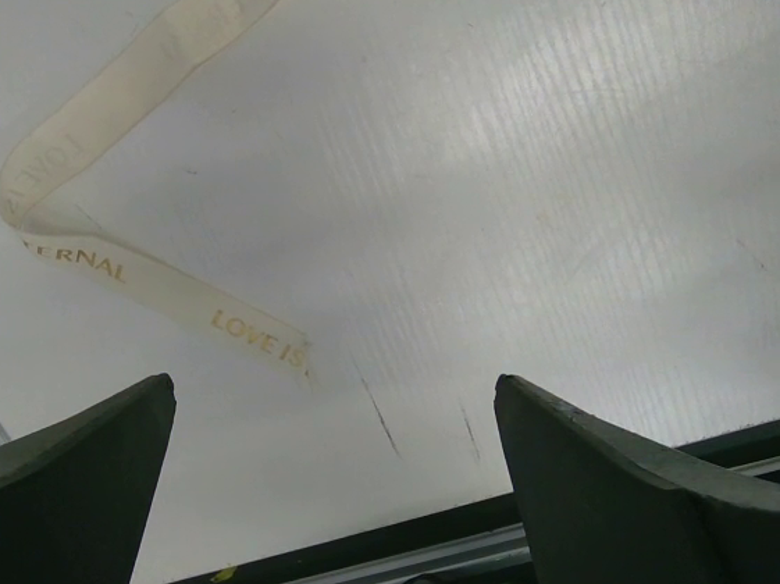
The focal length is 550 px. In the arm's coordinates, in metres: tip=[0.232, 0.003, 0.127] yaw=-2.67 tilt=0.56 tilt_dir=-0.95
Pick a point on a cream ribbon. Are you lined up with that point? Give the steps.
Cream ribbon: pixel (216, 13)
Spot straight below the gripper: (357, 281)
Error right in the image ≈ -0.059 m
Error up in the image ≈ 0.114 m
Image right, in the arm's axes = (cos(yaw), sin(yaw)) = (cos(-2.67), sin(-2.67)) = (-0.891, -0.454)
Image up, in the arm's axes = (-sin(yaw), cos(yaw)) = (0.454, -0.891)
Move = error right × image right + error up × image up = -0.059 × (-0.891, -0.454) + 0.114 × (0.454, -0.891) = (0.104, -0.075) m
Goal = tip + move = (0.232, 0.003) + (0.104, -0.075) = (0.336, -0.072) m
Length of the move = √(0.104² + (-0.075)²) = 0.128 m
Lined up (within 0.02 m)? 0.128 ≥ 0.02, so no
